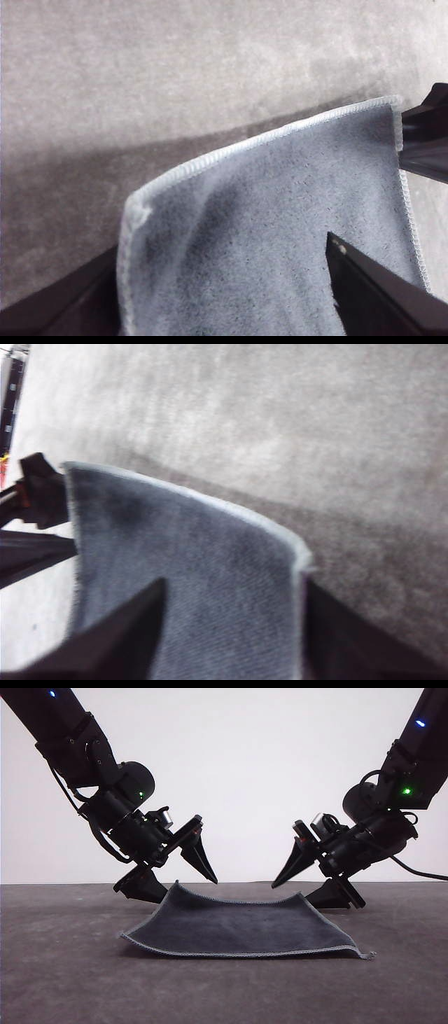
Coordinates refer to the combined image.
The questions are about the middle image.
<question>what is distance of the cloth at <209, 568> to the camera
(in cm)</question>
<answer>15.3 centimetres</answer>
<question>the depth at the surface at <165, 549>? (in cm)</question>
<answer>18.4 centimetres</answer>
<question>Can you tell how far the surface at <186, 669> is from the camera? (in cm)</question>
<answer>15.5 centimetres</answer>
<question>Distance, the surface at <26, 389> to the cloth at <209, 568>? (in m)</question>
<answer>0.735 metres</answer>
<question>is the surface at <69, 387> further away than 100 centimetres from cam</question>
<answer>no</answer>
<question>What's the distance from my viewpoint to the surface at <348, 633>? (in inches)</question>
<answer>3.2 inches</answer>
